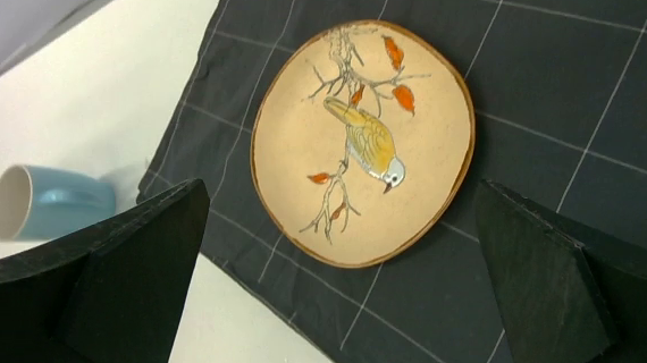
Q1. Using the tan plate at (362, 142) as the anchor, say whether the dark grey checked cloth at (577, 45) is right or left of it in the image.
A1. Right.

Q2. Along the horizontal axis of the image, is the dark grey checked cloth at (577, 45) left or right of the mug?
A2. Right.

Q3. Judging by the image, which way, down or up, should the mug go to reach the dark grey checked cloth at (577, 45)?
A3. Up.

